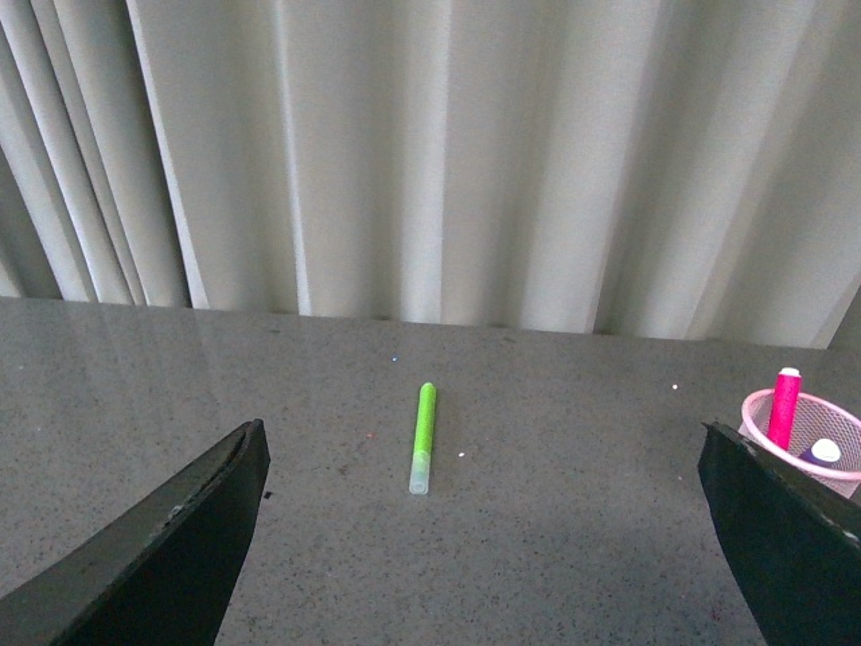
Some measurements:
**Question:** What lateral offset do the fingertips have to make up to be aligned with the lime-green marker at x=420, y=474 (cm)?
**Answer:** Left: 1.7 cm.

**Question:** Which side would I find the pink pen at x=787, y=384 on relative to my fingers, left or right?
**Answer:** Right.

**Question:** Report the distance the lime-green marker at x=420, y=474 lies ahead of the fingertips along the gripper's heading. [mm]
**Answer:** 253 mm.

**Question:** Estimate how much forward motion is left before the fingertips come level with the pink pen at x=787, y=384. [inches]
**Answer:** 9.6 in.

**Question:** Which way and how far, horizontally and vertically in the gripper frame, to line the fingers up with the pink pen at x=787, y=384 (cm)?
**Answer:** Right: 25.6 cm / down: 16.2 cm.

